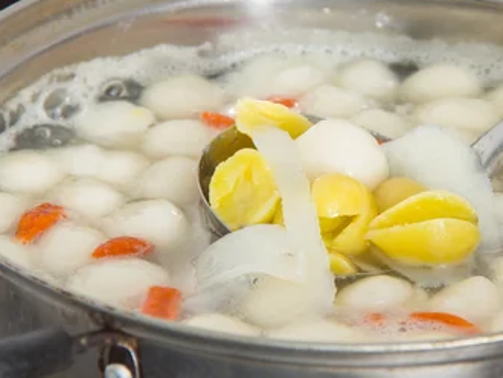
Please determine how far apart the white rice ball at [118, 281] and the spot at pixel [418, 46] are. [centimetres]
16.7 centimetres
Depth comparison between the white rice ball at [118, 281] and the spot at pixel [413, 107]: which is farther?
The spot at pixel [413, 107]
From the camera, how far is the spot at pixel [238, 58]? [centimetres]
68.4 centimetres
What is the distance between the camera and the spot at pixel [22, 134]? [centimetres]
64.1 centimetres
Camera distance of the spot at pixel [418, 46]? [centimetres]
69.0 centimetres
